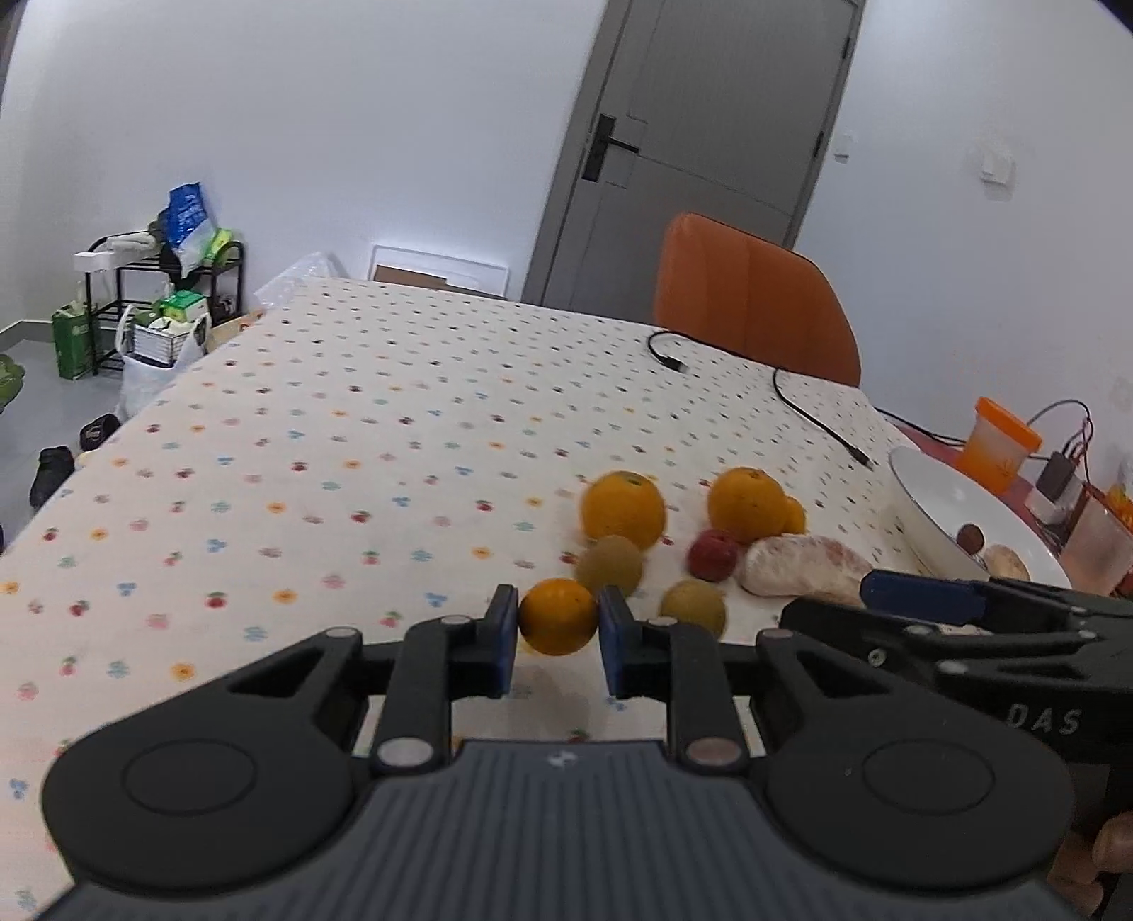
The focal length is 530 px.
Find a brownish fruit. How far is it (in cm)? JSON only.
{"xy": [615, 561], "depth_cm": 19.8}
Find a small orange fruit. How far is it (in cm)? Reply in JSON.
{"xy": [623, 503], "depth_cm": 22.4}
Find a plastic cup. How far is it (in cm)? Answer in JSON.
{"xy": [993, 455], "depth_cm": 47.1}
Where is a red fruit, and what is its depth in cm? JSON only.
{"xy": [714, 555], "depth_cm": 23.4}
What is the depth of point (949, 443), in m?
0.669
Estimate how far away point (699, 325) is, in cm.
64.6
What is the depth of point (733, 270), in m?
0.733
